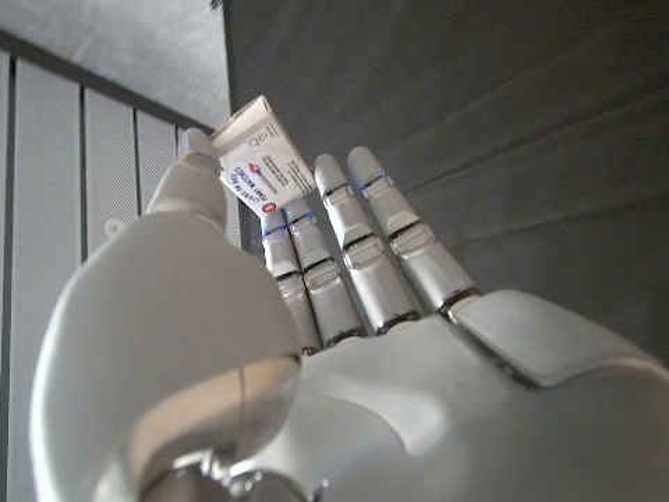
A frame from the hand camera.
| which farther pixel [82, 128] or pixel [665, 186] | Pixel [82, 128] |
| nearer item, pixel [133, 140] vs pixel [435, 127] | Pixel [435, 127] |
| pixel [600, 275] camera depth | 40 centimeters |
